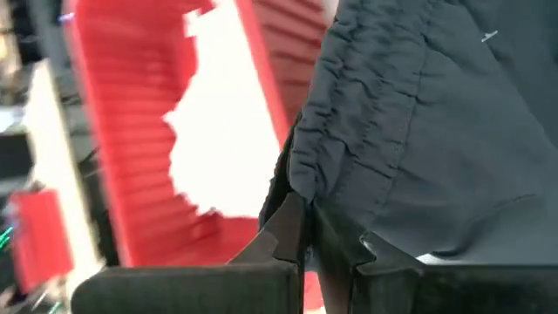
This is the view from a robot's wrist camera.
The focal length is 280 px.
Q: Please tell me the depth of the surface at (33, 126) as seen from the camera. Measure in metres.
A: 2.011 m.
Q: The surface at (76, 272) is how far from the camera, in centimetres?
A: 159.1 cm.
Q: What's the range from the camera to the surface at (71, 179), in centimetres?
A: 156.8 cm.
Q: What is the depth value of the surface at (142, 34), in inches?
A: 23.3 in.
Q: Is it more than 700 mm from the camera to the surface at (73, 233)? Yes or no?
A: Yes.
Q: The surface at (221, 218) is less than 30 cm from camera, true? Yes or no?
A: No.
